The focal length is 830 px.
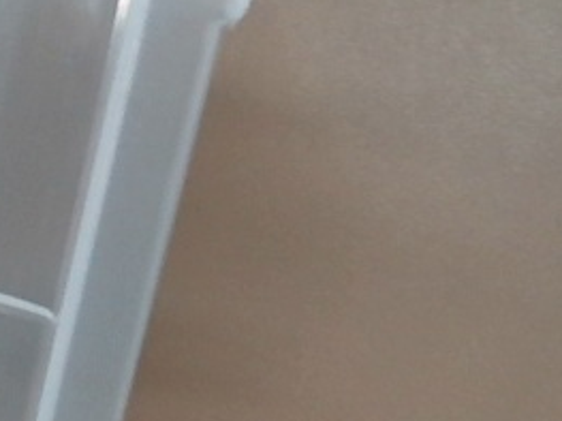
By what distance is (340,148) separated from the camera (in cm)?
30.1

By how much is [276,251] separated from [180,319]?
45 millimetres

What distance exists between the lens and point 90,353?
0.509ft

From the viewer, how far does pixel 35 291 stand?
251mm

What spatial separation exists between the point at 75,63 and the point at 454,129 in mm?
132

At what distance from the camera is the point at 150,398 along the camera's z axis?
31.9 cm

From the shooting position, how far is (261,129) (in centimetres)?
30.0

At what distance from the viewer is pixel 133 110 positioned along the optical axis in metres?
0.148

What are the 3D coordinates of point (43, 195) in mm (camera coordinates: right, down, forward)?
(-74, -5, 254)

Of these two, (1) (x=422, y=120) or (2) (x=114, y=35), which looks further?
(1) (x=422, y=120)

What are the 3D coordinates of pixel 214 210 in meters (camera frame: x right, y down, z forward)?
(-0.025, 0.000, 0.306)

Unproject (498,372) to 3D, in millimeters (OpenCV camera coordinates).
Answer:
(81, 61, 315)

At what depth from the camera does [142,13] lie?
14.6cm

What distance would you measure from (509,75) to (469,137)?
2.4 centimetres

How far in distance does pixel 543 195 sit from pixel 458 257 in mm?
36

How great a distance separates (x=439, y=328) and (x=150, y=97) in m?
0.194

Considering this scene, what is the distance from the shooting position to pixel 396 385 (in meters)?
0.316

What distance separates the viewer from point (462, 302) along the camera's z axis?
1.019ft

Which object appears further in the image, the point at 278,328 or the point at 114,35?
the point at 278,328

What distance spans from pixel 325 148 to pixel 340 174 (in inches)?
0.42
